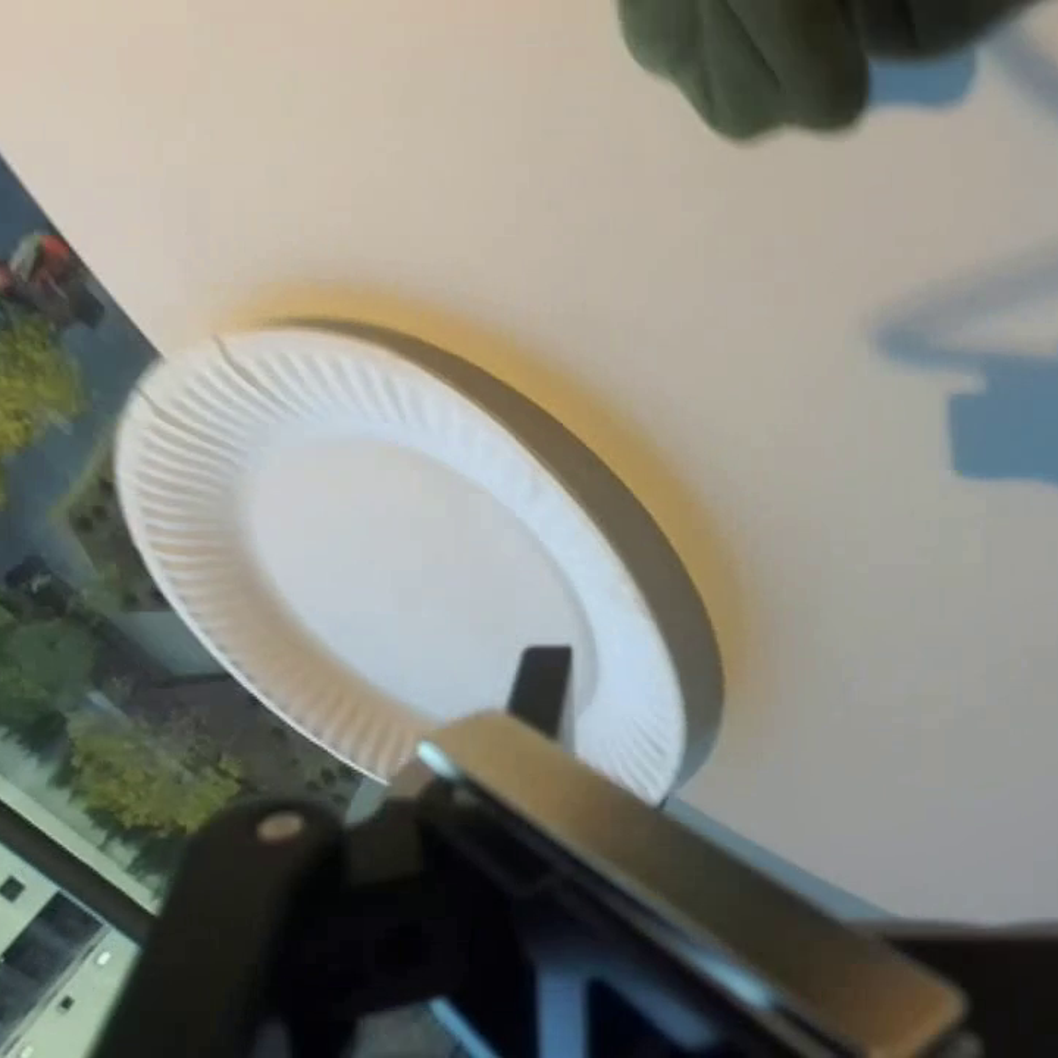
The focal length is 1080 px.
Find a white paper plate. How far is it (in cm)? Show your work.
Position in the image: (372, 545)
Edge pixels: (150, 370), (692, 769)
Size in the image = √((692 - 150)² + (769 - 370)²) = 673 px
True size ≈ 22.0 cm
Depth = focal length · true size / size in the image = 1080 · 22.0 / 673 = 35.3 cm
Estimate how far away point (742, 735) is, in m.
0.384
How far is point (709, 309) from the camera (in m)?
0.277
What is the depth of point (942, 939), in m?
0.093
